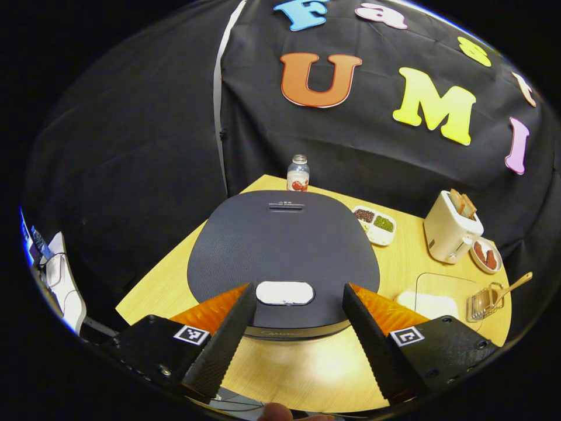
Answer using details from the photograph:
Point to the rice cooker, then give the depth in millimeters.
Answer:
(283,245), 212 millimeters

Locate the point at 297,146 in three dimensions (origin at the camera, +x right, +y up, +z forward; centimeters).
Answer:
(6.3, 29.0, 70.3)

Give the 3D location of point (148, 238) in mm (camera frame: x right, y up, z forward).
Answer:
(-605, -139, 680)

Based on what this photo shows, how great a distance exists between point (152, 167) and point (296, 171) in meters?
0.569

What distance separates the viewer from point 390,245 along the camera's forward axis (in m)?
0.438

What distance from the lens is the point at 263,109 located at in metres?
0.661

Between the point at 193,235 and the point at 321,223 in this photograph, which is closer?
the point at 321,223

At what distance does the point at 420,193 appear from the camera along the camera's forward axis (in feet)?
1.917

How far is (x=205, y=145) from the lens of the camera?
738mm

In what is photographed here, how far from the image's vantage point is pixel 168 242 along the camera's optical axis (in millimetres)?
776

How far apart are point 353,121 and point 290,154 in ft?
0.969

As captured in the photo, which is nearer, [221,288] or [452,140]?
[221,288]

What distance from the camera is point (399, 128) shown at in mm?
512

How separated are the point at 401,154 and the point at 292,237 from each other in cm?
60.2

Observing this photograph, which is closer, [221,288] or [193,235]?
[221,288]

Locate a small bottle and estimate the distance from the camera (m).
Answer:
[297,173], 0.466 m

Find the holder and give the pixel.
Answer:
[480, 304]

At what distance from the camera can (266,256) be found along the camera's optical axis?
198 mm

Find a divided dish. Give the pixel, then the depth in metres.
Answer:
(375, 224), 0.505 metres

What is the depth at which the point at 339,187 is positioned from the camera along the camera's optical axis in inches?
28.37

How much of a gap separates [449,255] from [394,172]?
404 mm
